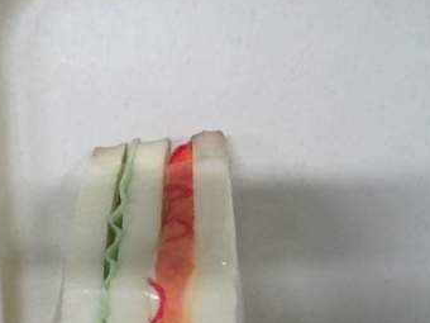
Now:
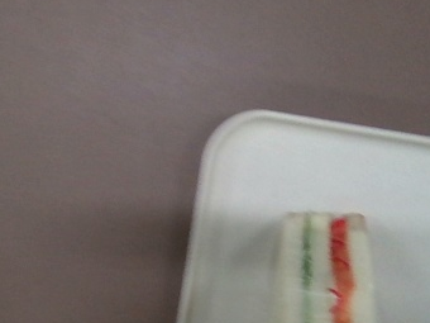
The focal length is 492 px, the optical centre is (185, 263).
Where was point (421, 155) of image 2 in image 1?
out of view
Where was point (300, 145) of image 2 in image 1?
[147, 4]
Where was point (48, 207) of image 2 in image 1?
out of view
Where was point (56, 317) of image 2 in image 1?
out of view
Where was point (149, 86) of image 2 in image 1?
out of view
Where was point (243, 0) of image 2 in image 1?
out of view
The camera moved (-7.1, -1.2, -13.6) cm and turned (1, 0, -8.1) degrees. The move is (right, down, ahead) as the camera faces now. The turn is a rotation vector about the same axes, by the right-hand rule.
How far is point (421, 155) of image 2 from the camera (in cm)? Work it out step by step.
Same point in image 1: out of view, so can't triangulate
Depth by eye ≈ 29.8 cm
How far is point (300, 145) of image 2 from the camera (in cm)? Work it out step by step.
Same point in image 1: (147, 4)
Lens distortion: small
Without the rotation = (147, 4) rotated by (-1, 0, 8.1) degrees = (183, 12)
Disparity in y = 12 - 145 = -133 px
Pixels from centre = 12 - 263 = -251 px
Depth = (focal length · move down - pixels from centre · move ahead) / disparity = (492 · (-1.2) - (-251) · (-13.6)) / (-133) = (-590.4 - 3413.6) / (-133) = -4004 / (-133) = 30.1 cm
